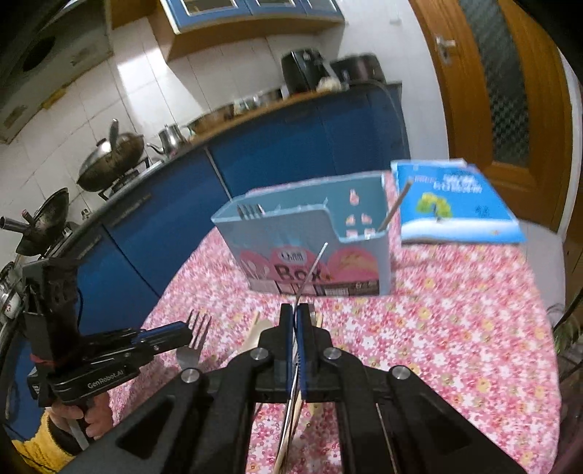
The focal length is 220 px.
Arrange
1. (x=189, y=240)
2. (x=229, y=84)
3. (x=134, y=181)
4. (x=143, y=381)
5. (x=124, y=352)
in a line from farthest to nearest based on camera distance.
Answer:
1. (x=229, y=84)
2. (x=189, y=240)
3. (x=134, y=181)
4. (x=143, y=381)
5. (x=124, y=352)

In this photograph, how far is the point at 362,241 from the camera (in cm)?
19.2

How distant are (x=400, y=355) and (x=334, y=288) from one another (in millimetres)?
102

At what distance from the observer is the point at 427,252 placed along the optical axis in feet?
0.797

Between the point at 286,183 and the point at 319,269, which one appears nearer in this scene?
the point at 319,269

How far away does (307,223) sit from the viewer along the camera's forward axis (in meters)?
0.195

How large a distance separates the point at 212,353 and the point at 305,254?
0.160 metres

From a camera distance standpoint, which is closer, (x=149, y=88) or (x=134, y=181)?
(x=134, y=181)

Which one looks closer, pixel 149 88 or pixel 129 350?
pixel 129 350

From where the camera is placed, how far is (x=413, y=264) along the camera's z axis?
0.243m

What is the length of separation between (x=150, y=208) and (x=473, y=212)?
736mm

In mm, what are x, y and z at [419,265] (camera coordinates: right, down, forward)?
(154, 14, 238)

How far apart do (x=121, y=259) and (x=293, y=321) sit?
64.9 cm

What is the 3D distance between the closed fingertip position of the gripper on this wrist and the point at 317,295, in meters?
0.131

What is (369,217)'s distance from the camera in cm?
23.7

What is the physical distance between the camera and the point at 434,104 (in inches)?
35.90

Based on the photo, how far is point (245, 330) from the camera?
0.249m

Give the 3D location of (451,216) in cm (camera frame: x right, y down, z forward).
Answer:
(22.8, -5.4, 25.8)

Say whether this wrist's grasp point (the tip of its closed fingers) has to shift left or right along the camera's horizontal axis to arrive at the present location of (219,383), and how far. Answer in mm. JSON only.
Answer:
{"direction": "left", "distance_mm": 26}

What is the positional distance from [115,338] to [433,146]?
163.3 centimetres

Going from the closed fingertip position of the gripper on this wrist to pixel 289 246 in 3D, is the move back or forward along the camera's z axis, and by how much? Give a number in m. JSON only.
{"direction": "forward", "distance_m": 0.089}

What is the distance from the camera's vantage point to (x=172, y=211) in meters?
0.583

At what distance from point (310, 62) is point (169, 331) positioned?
4.041ft

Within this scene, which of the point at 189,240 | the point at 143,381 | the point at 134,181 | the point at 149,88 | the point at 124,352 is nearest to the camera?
the point at 124,352

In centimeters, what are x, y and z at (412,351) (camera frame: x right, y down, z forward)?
(10.6, 8.6, 16.3)

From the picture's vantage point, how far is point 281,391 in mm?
66

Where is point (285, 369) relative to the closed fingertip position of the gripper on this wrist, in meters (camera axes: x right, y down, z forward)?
(-0.003, 0.006, -0.054)
